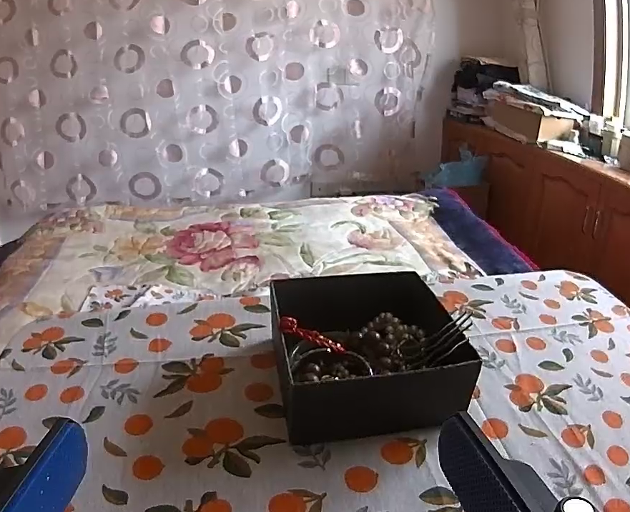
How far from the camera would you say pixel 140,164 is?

Depth: 200.9 cm.

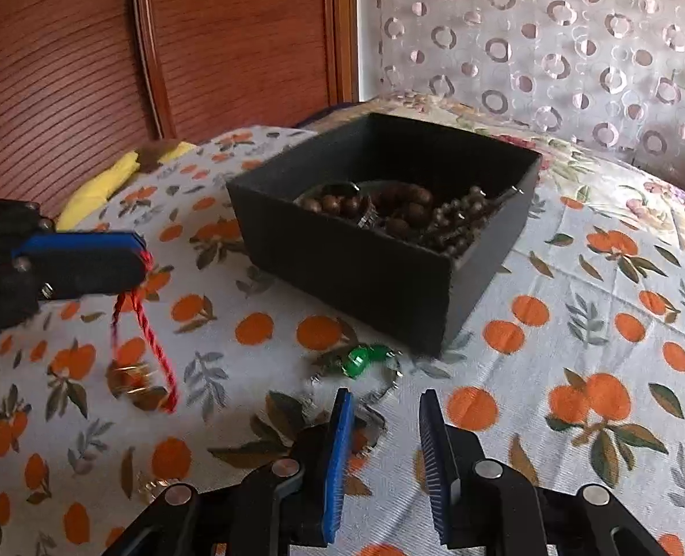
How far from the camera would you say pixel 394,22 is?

Depth: 173.2 cm.

